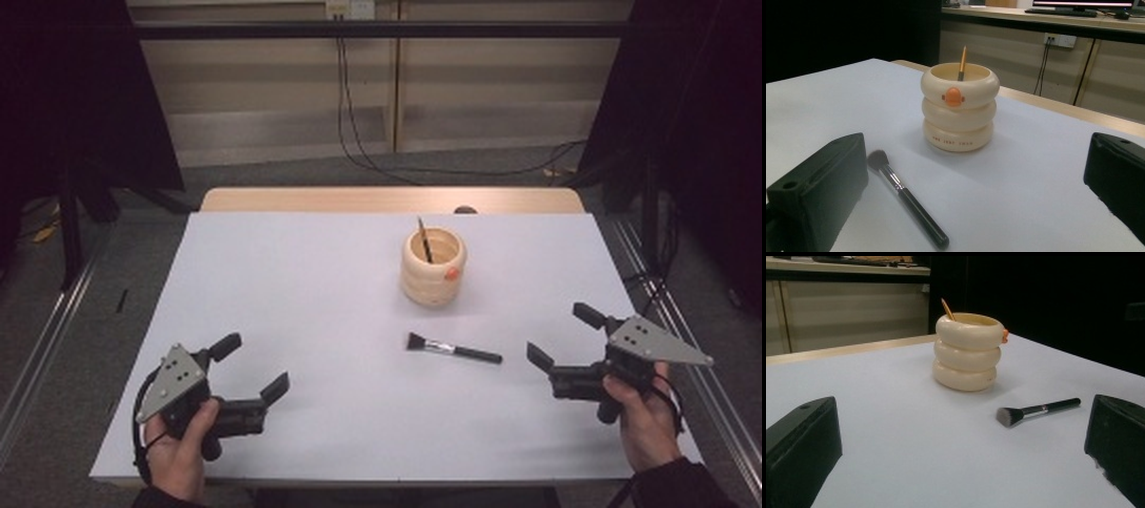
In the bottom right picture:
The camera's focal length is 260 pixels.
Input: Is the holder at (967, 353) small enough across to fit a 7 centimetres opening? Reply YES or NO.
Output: NO
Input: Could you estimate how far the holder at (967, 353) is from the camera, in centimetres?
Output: 35.9
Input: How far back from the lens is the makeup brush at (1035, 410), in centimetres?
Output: 34.0
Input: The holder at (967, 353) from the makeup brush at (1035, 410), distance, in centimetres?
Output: 11.9
